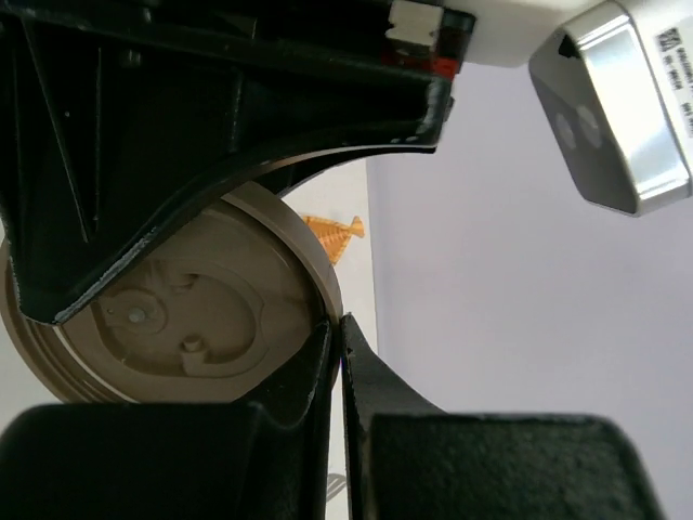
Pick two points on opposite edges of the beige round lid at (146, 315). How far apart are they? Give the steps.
Physical size: about 11.2 cm
Opposite edges: (17, 348), (331, 269)
Size in pixels = sqrt((331 - 17)^2 + (348 - 269)^2) = 324 px
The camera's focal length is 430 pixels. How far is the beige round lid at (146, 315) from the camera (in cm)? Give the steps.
Distance from the camera = focal length * physical size / size in pixels = 430 * 11.2 / 324 = 14.9 cm
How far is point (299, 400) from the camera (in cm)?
7.9
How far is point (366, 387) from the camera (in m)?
0.09
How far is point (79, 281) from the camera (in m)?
0.10
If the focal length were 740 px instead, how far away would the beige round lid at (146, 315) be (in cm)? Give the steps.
Distance from the camera = focal length * physical size / size in pixels = 740 * 11.2 / 324 = 25.6 cm
